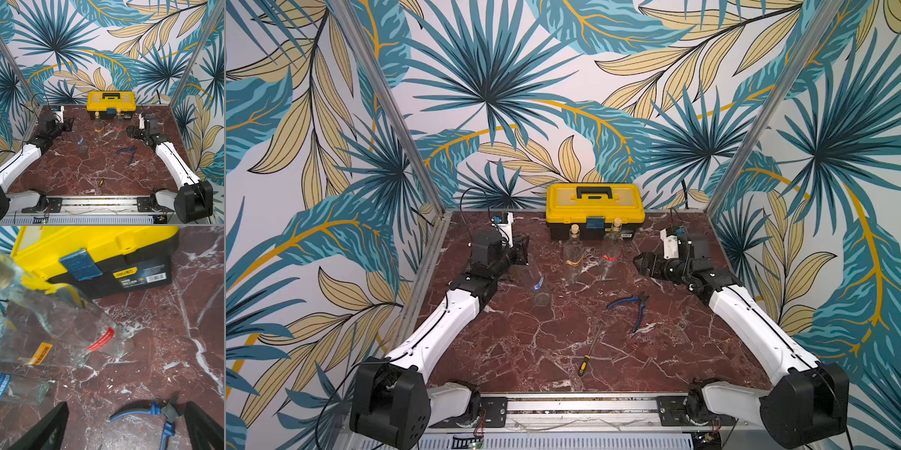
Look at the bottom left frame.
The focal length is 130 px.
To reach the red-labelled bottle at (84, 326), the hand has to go left.
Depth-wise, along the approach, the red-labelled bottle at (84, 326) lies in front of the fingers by 4 inches.
